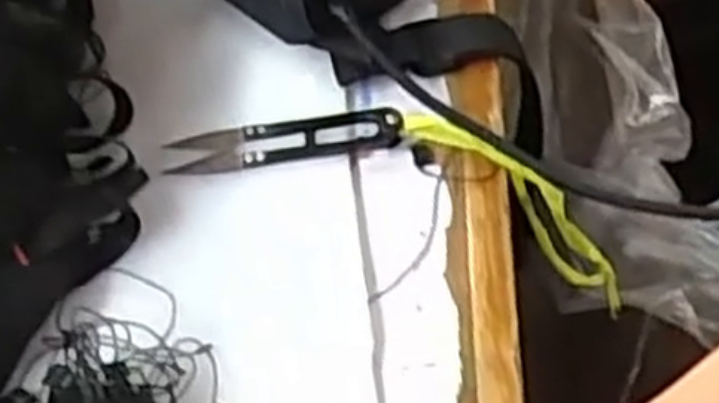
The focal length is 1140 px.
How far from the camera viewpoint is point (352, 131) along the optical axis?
1.605 feet

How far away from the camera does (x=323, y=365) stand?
43.5cm

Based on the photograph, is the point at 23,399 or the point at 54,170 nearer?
the point at 23,399

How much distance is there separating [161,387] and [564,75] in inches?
17.93

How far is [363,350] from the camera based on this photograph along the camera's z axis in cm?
43.9

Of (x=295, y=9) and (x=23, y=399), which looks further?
(x=295, y=9)

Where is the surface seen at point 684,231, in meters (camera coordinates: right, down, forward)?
(0.176, 0.016, 0.616)

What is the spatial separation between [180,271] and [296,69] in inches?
4.35

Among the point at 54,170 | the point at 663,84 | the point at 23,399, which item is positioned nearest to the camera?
the point at 23,399

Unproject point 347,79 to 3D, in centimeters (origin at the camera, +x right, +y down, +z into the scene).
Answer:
(-0.5, -5.4, 50.4)

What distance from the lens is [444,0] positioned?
532mm

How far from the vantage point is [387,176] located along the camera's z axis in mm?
487

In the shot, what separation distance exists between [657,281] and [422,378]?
234mm

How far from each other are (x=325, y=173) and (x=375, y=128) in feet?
0.097

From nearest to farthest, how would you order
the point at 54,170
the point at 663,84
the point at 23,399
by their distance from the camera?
the point at 23,399 < the point at 54,170 < the point at 663,84

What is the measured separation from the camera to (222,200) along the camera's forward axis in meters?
0.481

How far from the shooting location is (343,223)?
0.471 meters

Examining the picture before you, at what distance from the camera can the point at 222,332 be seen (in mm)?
444

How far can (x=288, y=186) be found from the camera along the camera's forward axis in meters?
0.481

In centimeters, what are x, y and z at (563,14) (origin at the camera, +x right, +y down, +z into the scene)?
(14.0, -12.8, 78.5)

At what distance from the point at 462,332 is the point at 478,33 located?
0.491 ft

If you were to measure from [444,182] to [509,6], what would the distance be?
872 millimetres
